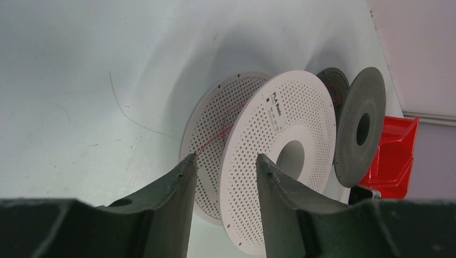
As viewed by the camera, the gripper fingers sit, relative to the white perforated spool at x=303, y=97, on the left.
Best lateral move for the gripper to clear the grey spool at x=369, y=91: left.
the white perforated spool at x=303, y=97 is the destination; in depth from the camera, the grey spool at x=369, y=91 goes closer
